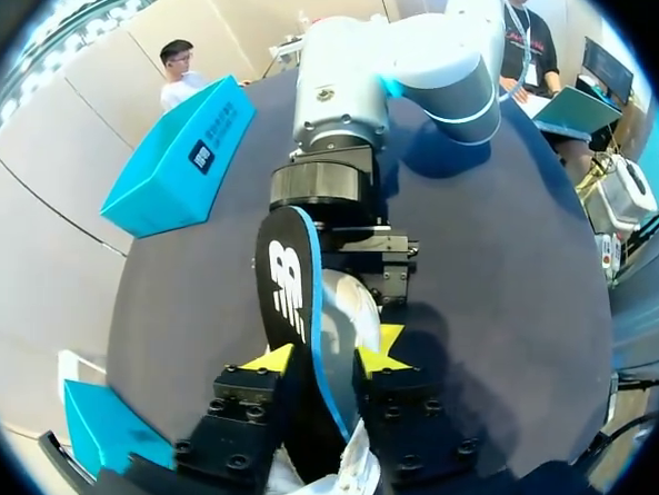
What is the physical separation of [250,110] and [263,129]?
11.2cm

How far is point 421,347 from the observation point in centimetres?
20.7

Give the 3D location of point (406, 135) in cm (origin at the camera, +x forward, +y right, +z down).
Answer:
(34.1, 12.6, -18.5)

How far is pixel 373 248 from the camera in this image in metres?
0.18

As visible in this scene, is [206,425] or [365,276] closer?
[206,425]

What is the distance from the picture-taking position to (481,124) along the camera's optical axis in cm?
19.7

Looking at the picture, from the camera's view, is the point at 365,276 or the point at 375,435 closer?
the point at 375,435

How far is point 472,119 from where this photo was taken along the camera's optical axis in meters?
0.19

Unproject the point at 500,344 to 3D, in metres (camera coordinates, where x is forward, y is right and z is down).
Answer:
(0.179, 0.177, 0.097)

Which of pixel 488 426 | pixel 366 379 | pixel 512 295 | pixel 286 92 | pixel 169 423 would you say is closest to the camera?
pixel 366 379

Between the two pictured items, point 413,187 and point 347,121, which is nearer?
point 347,121

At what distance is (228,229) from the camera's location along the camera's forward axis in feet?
1.18

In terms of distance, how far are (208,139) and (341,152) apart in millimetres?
350

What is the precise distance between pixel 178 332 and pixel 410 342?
0.34 meters

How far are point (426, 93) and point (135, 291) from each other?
0.61 meters

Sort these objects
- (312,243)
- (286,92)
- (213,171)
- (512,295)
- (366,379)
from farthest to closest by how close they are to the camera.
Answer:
(286,92), (213,171), (512,295), (312,243), (366,379)

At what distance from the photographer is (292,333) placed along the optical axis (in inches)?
4.47

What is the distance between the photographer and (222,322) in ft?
0.94

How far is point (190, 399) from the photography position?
244mm

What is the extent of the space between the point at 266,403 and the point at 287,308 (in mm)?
55

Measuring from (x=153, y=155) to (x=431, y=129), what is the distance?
70.7 centimetres

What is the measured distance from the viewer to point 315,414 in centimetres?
9.1

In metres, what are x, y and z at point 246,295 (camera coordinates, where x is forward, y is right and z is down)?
(0.293, -0.110, 0.063)
